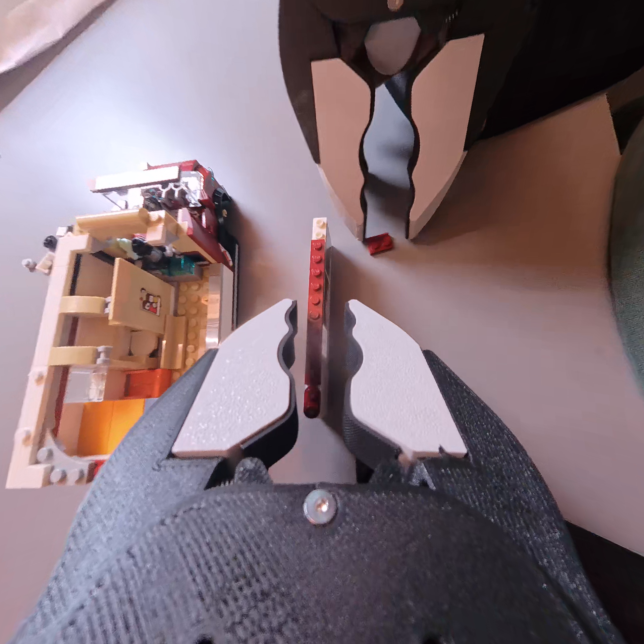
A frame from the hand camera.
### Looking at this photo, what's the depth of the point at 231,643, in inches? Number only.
1.4

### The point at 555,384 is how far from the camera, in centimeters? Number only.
15.2

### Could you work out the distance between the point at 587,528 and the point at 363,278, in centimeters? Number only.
17.5

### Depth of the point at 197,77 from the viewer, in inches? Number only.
9.7

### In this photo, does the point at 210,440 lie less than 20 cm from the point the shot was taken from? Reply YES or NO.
YES

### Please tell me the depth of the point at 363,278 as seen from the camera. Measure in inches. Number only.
7.2

